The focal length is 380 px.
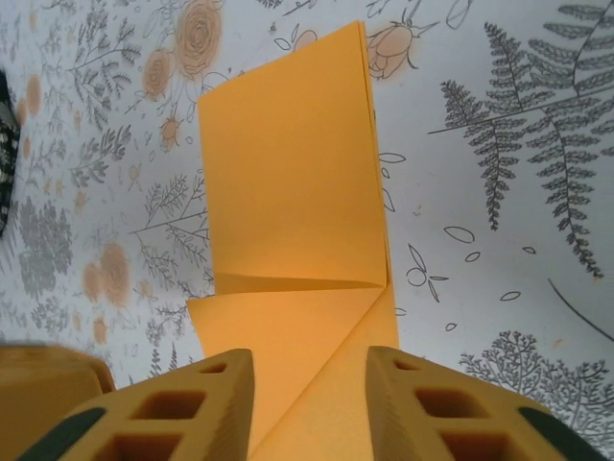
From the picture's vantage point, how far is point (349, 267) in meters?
0.146

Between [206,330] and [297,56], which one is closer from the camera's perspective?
[297,56]

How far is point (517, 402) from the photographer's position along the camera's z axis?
0.214 feet

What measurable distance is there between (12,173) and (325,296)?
0.426m

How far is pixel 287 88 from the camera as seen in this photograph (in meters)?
0.162

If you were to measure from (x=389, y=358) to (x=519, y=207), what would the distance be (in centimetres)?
6.2

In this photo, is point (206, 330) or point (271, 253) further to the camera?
point (206, 330)

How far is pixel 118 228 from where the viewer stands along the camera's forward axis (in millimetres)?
265

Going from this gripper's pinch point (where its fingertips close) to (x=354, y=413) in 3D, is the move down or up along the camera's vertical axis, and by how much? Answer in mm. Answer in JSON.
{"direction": "down", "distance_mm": 38}

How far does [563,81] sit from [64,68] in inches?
14.03

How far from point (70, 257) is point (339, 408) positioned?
0.281 metres

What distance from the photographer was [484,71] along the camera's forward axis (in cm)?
11.4

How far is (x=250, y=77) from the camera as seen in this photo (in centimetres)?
17.6

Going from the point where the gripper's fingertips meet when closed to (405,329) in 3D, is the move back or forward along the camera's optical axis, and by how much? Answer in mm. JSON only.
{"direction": "forward", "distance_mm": 41}

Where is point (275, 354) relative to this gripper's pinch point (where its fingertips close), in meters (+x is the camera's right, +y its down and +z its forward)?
(-0.015, 0.023, 0.078)

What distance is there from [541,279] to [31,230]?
1.470ft

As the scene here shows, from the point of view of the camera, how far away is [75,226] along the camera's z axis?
0.314 metres

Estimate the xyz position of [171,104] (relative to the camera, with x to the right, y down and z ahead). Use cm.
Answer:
(-7.9, -7.2, 21.7)

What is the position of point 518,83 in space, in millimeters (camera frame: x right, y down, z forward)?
(61, -42, 108)

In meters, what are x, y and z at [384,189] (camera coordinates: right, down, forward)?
(0.028, -0.014, 0.136)

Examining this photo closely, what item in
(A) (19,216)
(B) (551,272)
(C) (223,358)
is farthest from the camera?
(A) (19,216)

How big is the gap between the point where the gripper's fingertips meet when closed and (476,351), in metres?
0.059

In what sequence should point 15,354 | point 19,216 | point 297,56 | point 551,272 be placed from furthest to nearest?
point 19,216
point 297,56
point 15,354
point 551,272

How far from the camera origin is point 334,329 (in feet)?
0.495

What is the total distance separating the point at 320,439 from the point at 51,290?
1.054 feet

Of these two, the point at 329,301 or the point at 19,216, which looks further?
the point at 19,216

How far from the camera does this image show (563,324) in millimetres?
104
